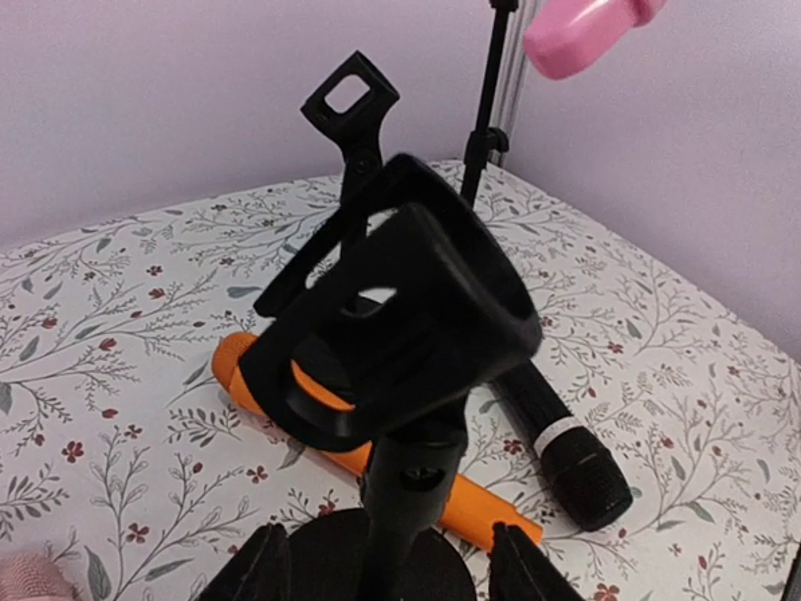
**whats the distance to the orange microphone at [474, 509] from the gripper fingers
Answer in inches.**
About 6.2 in from the orange microphone at [474, 509].

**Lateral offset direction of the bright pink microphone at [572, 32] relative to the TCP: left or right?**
Easy: right.

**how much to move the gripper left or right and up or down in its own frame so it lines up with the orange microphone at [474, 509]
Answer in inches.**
Aligning the claw with the orange microphone at [474, 509] in the tool frame takes 1.8 in to the right and 4.3 in down.

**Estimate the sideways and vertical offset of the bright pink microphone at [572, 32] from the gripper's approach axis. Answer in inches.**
You'd move 2.0 in to the right and 4.5 in up.

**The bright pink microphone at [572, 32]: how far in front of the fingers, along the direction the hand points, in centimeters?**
Still 6.3 cm.

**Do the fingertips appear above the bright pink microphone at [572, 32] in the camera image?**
No.

